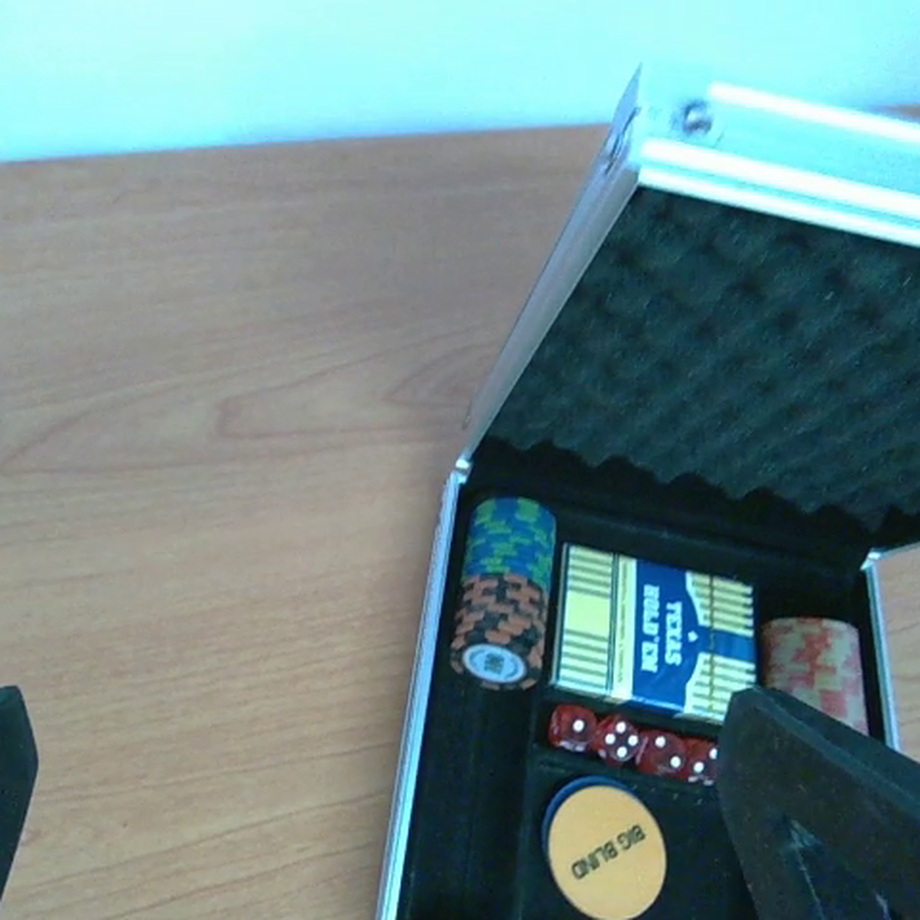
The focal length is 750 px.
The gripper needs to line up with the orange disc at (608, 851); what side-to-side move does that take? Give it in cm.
Taken left-right from the claw, the orange disc at (608, 851) is located 9.5 centimetres right.
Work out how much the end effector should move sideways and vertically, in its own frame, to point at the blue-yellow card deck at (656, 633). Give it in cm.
In the gripper's frame, pointing the fingers straight at the blue-yellow card deck at (656, 633) calls for a shift of 12.5 centimetres right and 13.7 centimetres down.
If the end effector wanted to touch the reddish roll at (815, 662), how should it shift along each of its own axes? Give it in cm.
The TCP reaches the reddish roll at (815, 662) after a tool-frame translation of 18.8 centimetres right, 13.8 centimetres down and 18.1 centimetres forward.
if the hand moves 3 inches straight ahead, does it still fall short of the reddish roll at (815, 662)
yes
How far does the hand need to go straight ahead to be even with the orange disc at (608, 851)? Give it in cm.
Looking down the gripper's axis, the fingertips are behind the orange disc at (608, 851) by 13.7 centimetres.
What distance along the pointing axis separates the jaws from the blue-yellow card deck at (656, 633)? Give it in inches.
For the fingertips to be even with the blue-yellow card deck at (656, 633), the arm must advance 7.8 inches.
